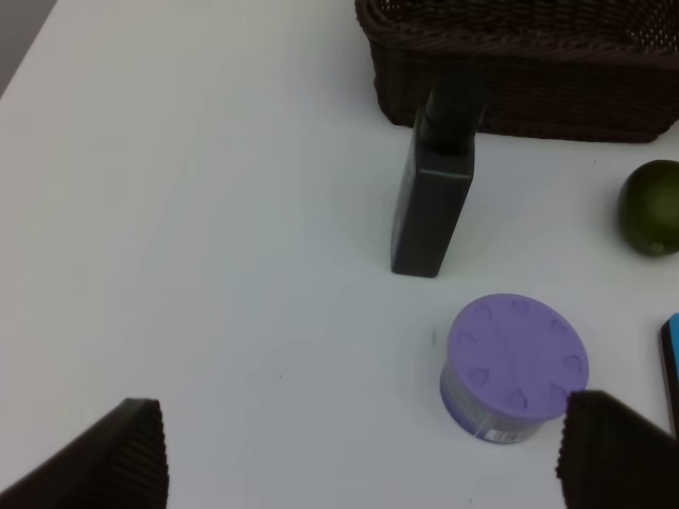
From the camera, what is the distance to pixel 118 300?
0.41 meters

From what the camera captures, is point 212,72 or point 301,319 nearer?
point 301,319

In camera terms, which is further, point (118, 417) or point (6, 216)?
point (6, 216)

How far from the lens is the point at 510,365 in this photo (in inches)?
13.67

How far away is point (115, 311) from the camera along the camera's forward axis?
0.41 meters

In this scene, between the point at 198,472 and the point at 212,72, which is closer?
the point at 198,472

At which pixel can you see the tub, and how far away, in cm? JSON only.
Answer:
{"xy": [517, 366], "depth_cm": 34.7}

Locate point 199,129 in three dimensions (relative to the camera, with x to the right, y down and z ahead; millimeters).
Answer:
(-116, -102, 514)

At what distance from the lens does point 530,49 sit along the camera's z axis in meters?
0.44

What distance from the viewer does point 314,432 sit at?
0.37 metres

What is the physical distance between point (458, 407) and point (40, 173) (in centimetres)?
33.9

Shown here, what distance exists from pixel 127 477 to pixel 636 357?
0.39 metres

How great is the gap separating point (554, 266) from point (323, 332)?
0.572 feet

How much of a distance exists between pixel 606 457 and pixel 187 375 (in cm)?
31.6

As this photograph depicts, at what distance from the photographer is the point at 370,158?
0.51m

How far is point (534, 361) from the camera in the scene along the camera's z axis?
1.145ft

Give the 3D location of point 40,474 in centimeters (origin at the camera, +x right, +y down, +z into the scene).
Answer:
(-4.3, 3.0, 9.1)

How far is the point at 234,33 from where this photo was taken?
59.3 centimetres

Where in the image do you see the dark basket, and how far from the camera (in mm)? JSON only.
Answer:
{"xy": [509, 86], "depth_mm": 474}
